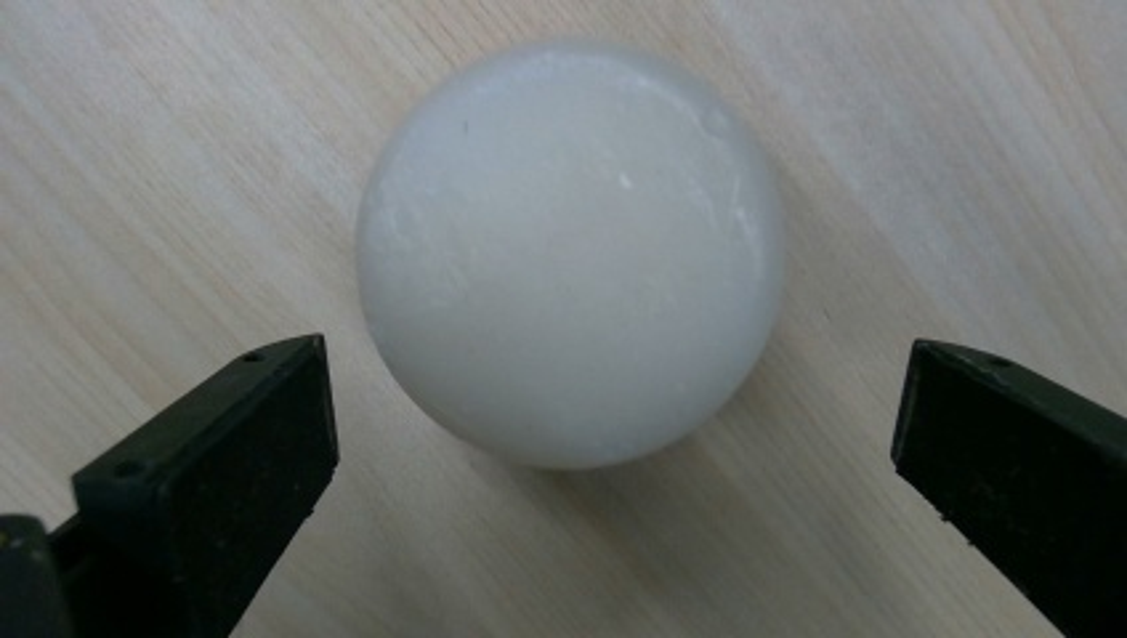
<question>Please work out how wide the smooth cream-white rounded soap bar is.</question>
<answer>2.4 inches</answer>
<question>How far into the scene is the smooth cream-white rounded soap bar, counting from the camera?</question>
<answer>3.1 inches</answer>
